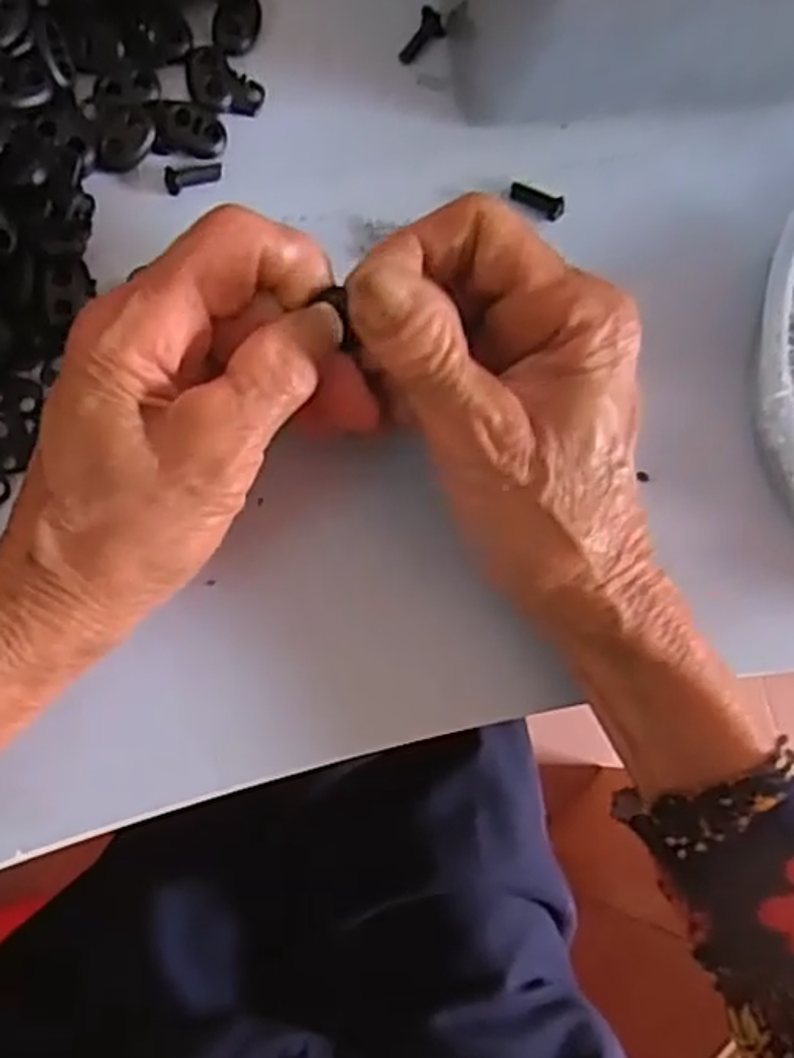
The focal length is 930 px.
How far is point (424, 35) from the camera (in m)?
0.319
